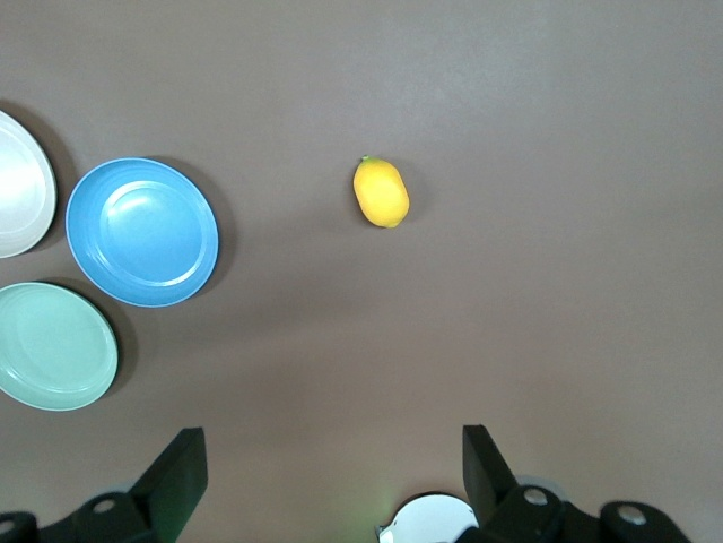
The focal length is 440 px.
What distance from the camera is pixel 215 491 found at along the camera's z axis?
69.2 centimetres

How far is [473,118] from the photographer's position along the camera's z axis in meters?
0.542

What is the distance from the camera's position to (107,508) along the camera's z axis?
102 millimetres

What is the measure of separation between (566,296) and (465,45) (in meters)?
0.352

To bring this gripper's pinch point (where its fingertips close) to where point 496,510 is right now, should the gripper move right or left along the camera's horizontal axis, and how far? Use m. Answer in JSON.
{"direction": "right", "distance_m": 0.043}

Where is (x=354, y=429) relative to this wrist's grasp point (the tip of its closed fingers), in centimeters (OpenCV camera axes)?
(-0.4, 17.4, 49.1)

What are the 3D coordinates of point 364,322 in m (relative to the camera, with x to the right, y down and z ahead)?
(0.000, 0.070, 0.615)

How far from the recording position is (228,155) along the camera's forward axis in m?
0.564

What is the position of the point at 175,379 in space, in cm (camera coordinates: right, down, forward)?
(-27.9, 15.7, 64.3)

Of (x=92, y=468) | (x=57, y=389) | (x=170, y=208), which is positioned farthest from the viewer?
(x=92, y=468)

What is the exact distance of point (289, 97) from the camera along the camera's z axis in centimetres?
53.9

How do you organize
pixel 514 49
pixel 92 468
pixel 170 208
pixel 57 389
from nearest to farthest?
pixel 514 49
pixel 170 208
pixel 57 389
pixel 92 468

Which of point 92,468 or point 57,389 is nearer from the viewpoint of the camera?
point 57,389

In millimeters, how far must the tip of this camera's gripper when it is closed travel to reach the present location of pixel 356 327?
453

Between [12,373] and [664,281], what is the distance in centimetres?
91.9

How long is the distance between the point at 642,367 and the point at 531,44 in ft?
1.536

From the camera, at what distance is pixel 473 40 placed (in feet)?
1.695

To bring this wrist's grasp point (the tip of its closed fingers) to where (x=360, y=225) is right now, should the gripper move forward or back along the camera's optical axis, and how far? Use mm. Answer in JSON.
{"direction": "forward", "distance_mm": 417}

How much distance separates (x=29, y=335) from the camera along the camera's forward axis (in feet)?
1.997

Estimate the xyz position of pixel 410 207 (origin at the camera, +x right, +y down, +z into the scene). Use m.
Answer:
(0.061, -0.086, 0.574)

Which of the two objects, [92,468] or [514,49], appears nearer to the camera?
[514,49]

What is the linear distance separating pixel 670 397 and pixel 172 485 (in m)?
0.732

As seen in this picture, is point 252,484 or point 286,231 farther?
point 252,484

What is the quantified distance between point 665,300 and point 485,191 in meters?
0.299

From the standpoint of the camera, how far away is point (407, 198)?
51.6 cm

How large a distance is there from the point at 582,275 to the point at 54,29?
0.735 metres

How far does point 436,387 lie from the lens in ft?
2.087
